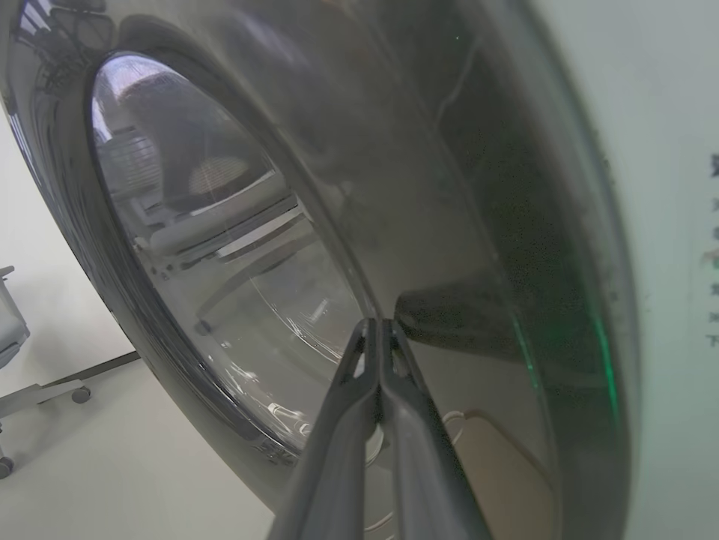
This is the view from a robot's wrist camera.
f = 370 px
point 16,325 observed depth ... 1.26 meters
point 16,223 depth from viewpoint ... 1.37 meters
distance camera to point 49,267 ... 1.44 meters
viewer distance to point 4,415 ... 1.39 meters
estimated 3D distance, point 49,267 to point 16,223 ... 0.19 meters
